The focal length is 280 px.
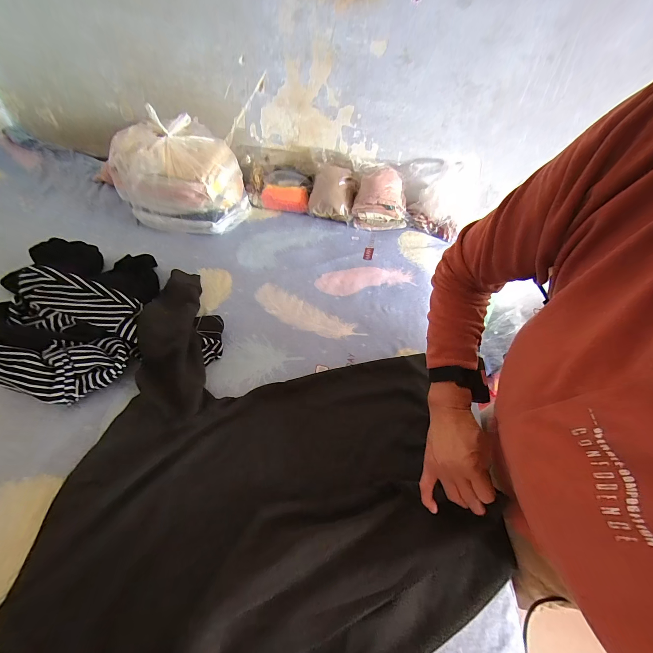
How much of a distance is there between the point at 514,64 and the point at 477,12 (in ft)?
0.563

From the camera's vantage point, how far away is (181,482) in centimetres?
44.0

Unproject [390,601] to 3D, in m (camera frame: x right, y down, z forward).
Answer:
(0.082, 0.351, 0.361)

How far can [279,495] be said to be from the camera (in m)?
0.435

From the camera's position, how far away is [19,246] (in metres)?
0.858

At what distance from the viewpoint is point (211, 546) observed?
393mm

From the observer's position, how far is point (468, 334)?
0.405m

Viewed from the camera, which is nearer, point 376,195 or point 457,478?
point 457,478

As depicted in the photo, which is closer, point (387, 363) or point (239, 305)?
point (387, 363)

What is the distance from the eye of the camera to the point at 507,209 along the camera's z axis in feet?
1.007

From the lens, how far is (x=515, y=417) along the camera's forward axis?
0.289 metres

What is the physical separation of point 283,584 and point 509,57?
132.3 centimetres

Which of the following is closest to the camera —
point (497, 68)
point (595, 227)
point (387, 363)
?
point (595, 227)

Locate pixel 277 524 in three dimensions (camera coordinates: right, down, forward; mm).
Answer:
(-70, 285, 407)

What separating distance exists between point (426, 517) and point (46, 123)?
1.984 meters

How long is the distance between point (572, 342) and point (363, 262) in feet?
2.324

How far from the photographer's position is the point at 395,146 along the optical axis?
3.312ft

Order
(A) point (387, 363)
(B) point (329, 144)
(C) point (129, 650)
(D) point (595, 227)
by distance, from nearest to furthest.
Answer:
(D) point (595, 227) < (C) point (129, 650) < (A) point (387, 363) < (B) point (329, 144)

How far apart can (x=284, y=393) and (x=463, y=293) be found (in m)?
0.365

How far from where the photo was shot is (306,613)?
345 mm

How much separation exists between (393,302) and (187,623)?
0.702 m

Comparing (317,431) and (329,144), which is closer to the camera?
(317,431)

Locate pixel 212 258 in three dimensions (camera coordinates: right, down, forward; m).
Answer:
(-0.361, -0.214, 0.892)
